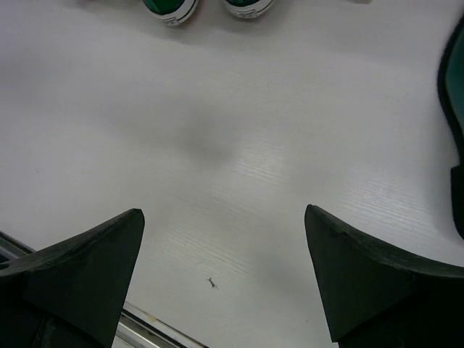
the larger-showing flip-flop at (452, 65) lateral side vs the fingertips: Right.
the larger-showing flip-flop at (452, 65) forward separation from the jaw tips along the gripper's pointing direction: 18.9 cm.
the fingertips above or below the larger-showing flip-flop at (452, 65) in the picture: Below.
